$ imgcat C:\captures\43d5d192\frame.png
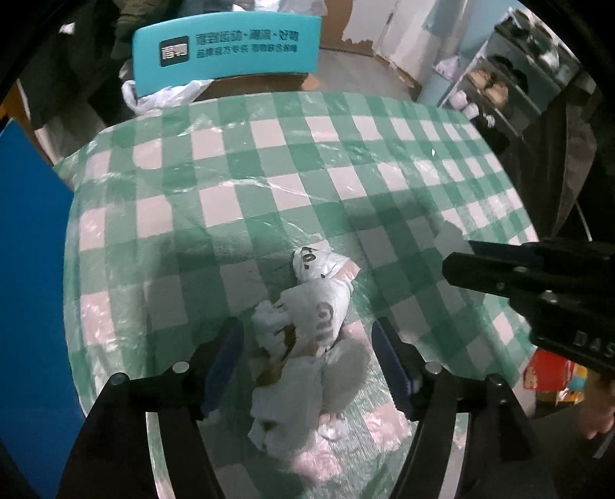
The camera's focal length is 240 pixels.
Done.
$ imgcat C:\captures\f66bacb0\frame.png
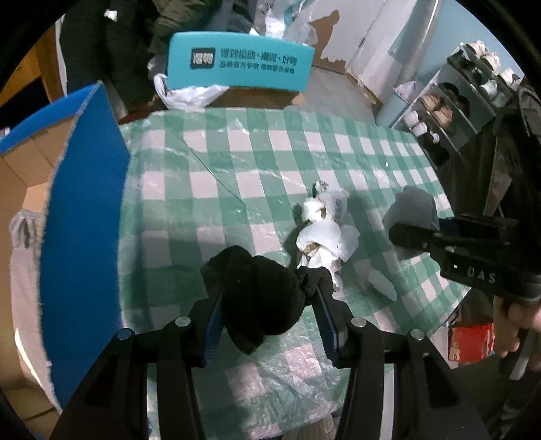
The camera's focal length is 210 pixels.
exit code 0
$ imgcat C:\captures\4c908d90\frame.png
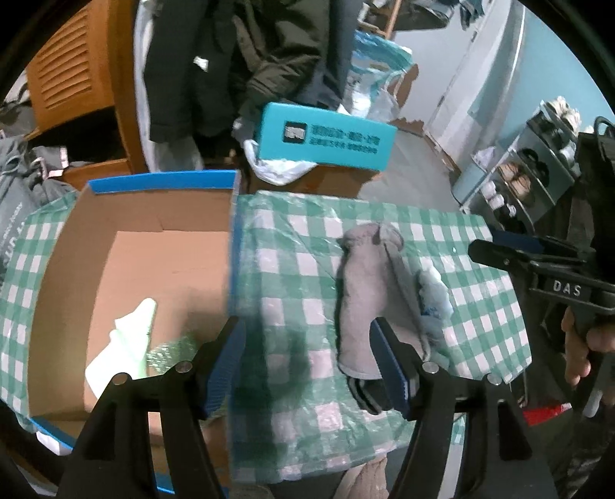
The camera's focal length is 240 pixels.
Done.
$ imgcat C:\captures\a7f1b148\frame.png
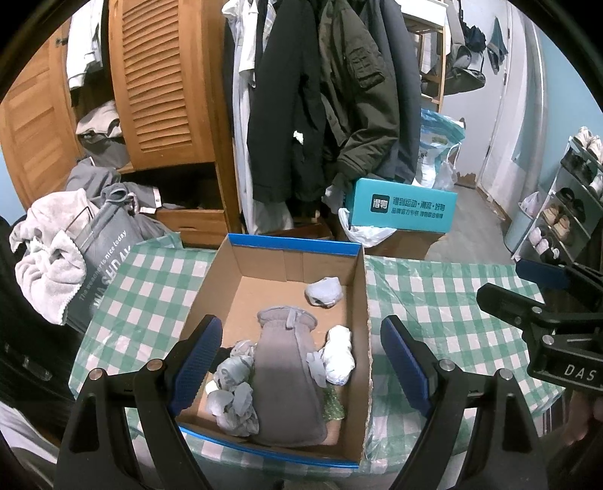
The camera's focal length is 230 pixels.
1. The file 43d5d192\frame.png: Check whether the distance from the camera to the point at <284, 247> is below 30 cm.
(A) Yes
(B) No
(A) Yes
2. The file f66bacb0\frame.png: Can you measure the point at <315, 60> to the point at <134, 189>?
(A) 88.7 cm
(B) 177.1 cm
(B) 177.1 cm
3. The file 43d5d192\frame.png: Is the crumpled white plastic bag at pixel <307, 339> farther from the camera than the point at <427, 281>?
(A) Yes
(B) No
(B) No
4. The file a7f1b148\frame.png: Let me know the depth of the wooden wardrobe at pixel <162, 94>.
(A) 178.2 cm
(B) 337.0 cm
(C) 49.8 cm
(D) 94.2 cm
(C) 49.8 cm
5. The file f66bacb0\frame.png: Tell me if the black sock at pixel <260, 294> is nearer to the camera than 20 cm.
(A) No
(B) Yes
(B) Yes
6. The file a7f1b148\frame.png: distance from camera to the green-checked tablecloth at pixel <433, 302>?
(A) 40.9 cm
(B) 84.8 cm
(A) 40.9 cm
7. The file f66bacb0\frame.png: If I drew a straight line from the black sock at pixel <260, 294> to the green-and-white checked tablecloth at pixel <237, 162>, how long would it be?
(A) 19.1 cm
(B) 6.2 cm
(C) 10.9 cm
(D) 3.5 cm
(A) 19.1 cm
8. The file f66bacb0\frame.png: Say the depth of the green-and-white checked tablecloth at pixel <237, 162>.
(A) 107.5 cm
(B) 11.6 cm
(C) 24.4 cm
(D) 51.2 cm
(C) 24.4 cm
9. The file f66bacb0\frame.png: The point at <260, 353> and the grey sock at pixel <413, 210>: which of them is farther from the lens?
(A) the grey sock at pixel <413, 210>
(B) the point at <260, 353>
(B) the point at <260, 353>
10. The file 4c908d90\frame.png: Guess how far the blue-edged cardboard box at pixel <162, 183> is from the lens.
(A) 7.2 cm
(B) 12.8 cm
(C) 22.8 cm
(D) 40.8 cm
(C) 22.8 cm
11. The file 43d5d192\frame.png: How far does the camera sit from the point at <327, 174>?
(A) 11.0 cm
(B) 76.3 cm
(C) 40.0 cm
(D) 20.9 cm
(D) 20.9 cm
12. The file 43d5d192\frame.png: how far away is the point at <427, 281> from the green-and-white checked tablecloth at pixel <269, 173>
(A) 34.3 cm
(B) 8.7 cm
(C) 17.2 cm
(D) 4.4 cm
(C) 17.2 cm
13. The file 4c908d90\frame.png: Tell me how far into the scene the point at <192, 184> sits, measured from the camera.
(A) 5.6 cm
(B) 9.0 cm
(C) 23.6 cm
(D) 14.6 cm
(C) 23.6 cm
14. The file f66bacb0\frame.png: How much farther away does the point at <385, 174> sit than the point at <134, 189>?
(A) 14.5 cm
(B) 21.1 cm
(A) 14.5 cm
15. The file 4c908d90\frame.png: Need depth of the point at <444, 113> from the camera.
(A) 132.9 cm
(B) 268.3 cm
(A) 132.9 cm
